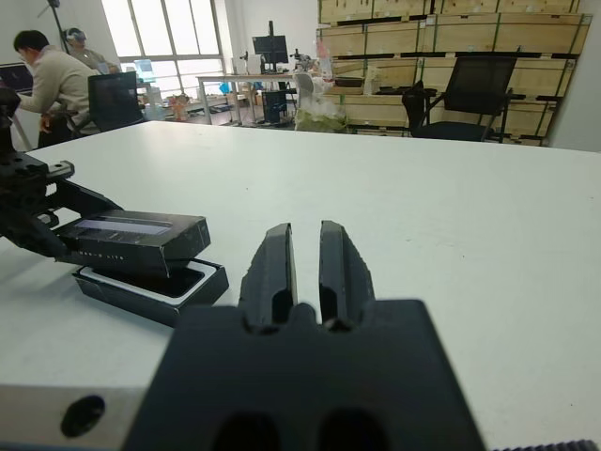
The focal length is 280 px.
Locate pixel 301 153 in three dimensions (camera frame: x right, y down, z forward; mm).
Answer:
(-16, -172, 547)

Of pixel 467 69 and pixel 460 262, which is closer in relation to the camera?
pixel 460 262

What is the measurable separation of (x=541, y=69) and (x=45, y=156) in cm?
300.3

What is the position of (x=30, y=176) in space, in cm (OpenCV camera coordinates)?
(-22.9, -5.3, 22.2)

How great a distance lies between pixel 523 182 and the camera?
37.8 cm

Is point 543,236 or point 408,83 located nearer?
point 543,236

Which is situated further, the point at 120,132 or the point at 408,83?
the point at 408,83

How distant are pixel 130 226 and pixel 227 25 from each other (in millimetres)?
5693

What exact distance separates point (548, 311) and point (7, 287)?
1.396ft

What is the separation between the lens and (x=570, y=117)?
2.01 m

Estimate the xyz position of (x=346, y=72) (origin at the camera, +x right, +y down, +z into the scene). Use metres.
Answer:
(0.401, -1.837, 3.040)

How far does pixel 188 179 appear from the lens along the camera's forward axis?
44.0cm

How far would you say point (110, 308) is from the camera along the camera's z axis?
20.7 cm

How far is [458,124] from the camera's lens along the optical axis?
210.2 centimetres

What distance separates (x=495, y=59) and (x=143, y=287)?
263.8 cm

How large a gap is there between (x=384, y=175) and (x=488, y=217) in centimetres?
16.5

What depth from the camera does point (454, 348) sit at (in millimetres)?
168

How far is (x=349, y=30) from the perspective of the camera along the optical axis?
2.86m

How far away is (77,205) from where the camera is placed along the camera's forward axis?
25.5 centimetres

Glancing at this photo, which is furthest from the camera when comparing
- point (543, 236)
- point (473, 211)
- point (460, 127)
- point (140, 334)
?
point (460, 127)

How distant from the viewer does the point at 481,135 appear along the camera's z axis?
185.9 centimetres

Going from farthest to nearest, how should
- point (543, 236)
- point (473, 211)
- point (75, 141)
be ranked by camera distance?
point (75, 141) > point (473, 211) > point (543, 236)

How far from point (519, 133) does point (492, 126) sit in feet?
1.06
